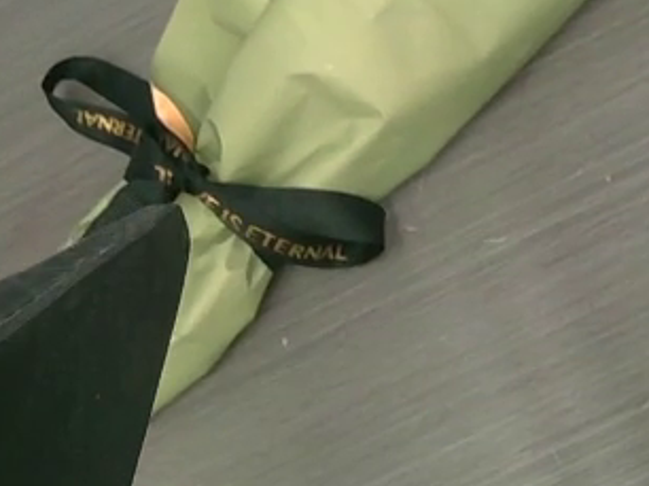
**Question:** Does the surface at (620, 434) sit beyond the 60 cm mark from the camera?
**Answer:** Nope.

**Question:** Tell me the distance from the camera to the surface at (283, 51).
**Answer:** I'd say 41.5 cm.

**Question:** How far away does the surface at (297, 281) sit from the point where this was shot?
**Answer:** It's about 48.5 cm away.

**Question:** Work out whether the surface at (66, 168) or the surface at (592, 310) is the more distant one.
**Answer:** That's the surface at (66, 168).

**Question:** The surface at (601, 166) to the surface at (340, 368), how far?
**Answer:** They're about 17.8 cm apart.

